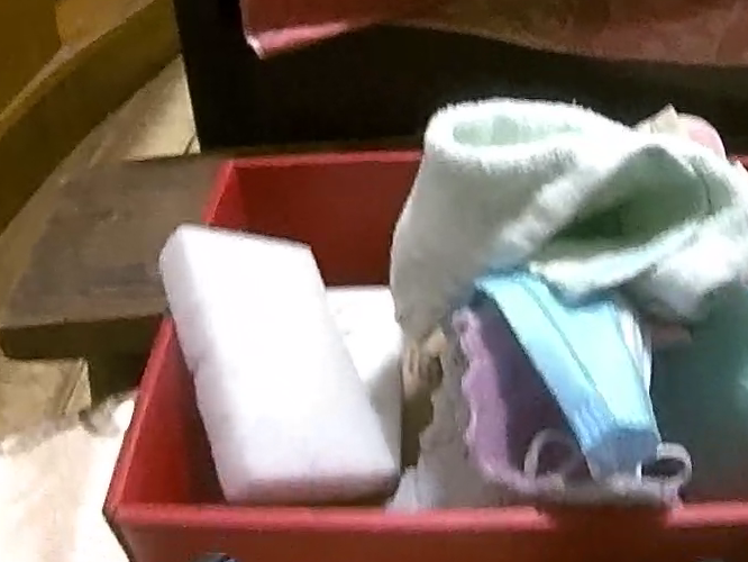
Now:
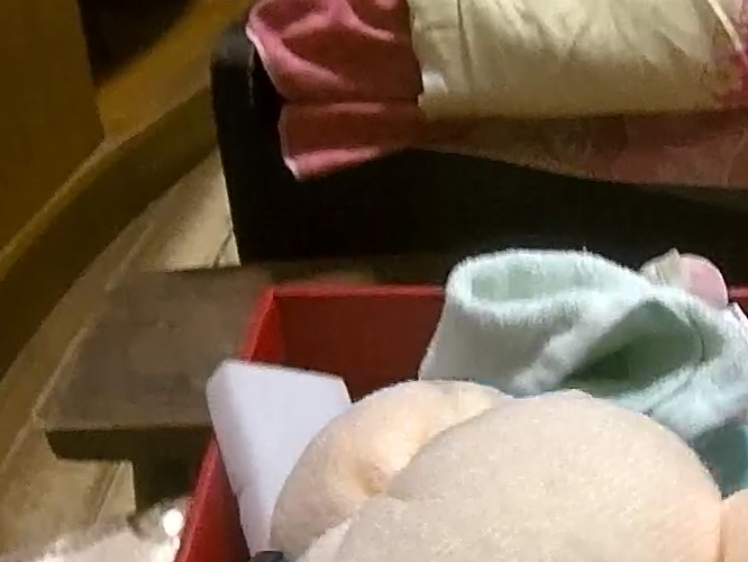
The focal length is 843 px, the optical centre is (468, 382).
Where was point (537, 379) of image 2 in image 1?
[528, 232]
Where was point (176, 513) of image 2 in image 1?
[128, 402]
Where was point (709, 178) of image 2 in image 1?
[696, 56]
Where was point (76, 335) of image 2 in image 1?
[35, 248]
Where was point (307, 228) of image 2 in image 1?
[271, 112]
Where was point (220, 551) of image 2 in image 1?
[176, 437]
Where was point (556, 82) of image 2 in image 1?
out of view
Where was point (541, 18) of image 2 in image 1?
out of view
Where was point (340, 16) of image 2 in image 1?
out of view
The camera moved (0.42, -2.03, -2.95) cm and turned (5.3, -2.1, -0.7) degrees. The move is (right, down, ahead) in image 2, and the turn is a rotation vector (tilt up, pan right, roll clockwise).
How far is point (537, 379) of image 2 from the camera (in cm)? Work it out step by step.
Match in image 1: (528, 232)
Lens distortion: small
Without the rotation = (528, 232) rotated by (-5.3, 2.1, 0.7) degrees = (560, 312)
Disparity in y = 312 - 379 = -67 px
Pixels from centre = 312 - 382 = -70 px
Depth = (focal length * move down - pixels from centre * move ahead) / disparity = (843 * (-2.03) - (-70) * (-2.95)) / (-67) = (-1711.29 - 206.5) / (-67) = -1917.79 / (-67) = 28.6 cm
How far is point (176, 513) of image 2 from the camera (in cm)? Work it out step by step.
Match in image 1: (128, 402)
Lens distortion: too large to triangulate
Estimated depth ≈ 36.9 cm
